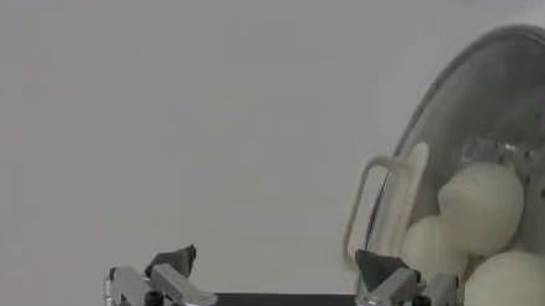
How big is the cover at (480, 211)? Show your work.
True size ≈ 7.6 cm
Edge pixels: (480, 163), (480, 256)
Apparent size = 256 - 163 = 93 px
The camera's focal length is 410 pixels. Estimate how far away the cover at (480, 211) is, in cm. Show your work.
Depth = focal length × true size / apparent size = 410 × 7.6 / 93 = 33.5 cm
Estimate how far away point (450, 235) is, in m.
0.365
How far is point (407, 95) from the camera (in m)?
0.597
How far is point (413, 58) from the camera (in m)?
0.596
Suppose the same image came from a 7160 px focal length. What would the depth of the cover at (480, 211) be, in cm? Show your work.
Depth = focal length × true size / apparent size = 7160 × 7.6 / 93 = 585.1 cm
